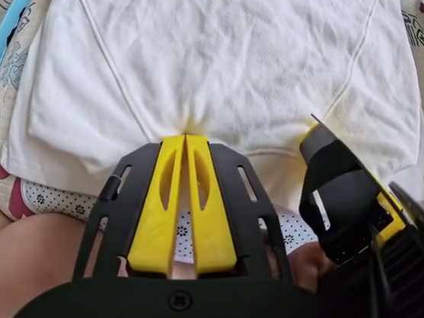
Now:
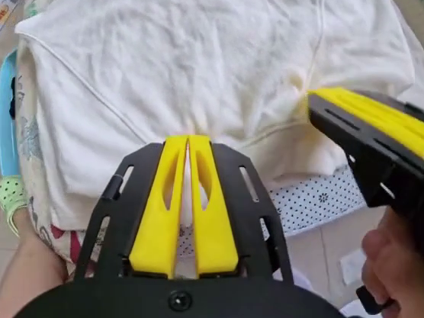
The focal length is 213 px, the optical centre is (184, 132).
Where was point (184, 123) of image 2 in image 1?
[180, 108]
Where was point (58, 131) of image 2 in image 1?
[45, 65]
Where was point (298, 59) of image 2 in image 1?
[318, 96]
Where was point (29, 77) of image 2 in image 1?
[41, 6]
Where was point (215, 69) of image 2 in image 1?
[234, 69]
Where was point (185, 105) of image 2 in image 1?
[189, 91]
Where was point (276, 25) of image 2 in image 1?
[309, 55]
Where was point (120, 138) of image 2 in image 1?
[107, 97]
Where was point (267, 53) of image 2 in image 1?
[292, 75]
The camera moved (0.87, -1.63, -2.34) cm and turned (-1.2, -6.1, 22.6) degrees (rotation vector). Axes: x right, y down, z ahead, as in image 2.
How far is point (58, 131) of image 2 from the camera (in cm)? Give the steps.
In image 1: (45, 65)
Lens distortion: too large to triangulate
Depth by eye: about 24.4 cm
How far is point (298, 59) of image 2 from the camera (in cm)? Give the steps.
In image 1: (318, 96)
Lens distortion: too large to triangulate
Depth by eye: about 19.3 cm
